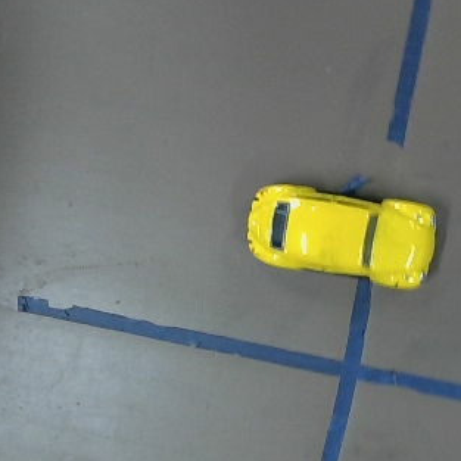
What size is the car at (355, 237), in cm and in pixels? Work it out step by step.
True size: about 10.6 cm
Endpoints: (247, 222), (434, 249)
Apparent size = sqrt((434 - 247)^2 + (249 - 222)^2) = 189 px
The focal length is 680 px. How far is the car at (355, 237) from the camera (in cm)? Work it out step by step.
Depth = focal length * true size / apparent size = 680 * 10.6 / 189 = 38.1 cm
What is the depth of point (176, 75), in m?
0.399
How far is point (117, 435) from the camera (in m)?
0.431
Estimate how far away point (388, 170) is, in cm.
39.7
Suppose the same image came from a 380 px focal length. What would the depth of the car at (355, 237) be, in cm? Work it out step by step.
Depth = focal length * true size / apparent size = 380 * 10.6 / 189 = 21.3 cm
